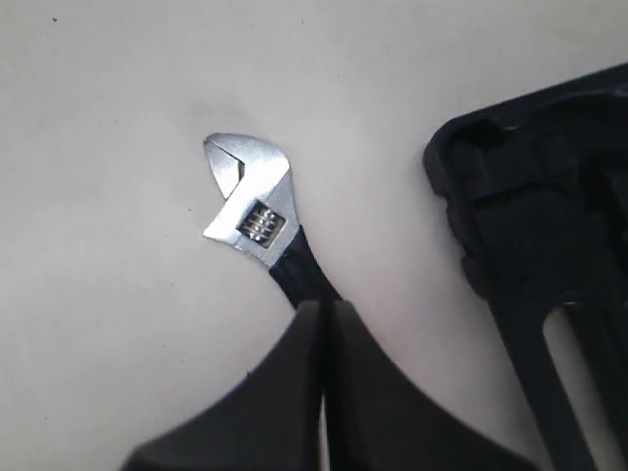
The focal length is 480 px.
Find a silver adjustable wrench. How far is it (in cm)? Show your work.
Position in the image: (258, 223)
Opposite edges: (222, 133), (279, 286)
Span in the image = sqrt((279 - 222)^2 + (286 - 133)^2) = 163 px
Actual span ≈ 7.5 cm
Depth = focal length * actual span / span in the image = 480 * 7.5 / 163 = 22.1 cm
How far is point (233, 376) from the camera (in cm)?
21.2
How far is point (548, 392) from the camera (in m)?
0.195
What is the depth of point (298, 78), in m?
0.232
